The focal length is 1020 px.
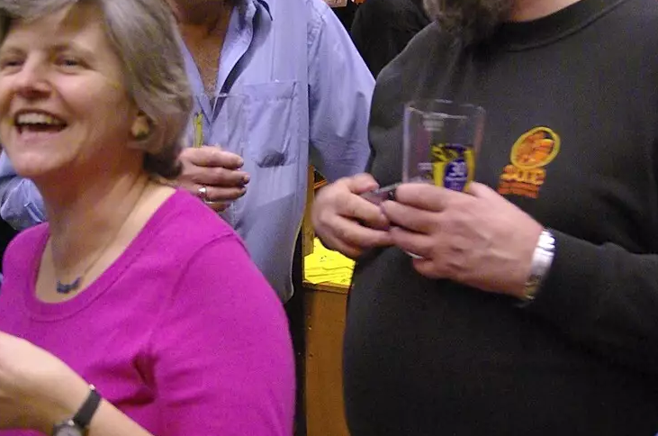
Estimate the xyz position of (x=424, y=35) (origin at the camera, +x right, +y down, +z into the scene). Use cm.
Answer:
(17, -33, 187)

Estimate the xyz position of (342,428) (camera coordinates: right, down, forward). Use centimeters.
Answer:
(4, 57, 274)

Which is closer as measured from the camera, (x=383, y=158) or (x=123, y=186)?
(x=123, y=186)

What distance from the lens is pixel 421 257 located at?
1.51m

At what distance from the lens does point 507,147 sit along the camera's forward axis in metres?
1.55

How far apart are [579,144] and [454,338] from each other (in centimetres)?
34

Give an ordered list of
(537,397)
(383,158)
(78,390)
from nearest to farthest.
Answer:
(78,390), (537,397), (383,158)

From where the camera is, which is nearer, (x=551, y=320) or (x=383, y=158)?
(x=551, y=320)

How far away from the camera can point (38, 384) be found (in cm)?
104

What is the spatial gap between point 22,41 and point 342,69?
1340mm

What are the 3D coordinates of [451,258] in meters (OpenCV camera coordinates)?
(0.17, 0.06, 1.46)

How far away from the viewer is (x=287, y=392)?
1285 mm

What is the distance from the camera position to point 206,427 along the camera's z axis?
1189mm

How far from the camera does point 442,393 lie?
1.55m

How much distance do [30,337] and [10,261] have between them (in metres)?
0.21

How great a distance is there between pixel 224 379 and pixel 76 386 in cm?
20

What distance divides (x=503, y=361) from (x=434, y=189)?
28 centimetres

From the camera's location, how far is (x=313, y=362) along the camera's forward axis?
275cm

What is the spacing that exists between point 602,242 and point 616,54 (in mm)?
277

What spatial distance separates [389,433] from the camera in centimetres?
161

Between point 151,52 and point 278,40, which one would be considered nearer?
point 151,52

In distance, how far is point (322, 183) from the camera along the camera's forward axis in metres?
3.70

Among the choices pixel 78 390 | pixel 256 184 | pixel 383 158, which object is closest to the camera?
pixel 78 390
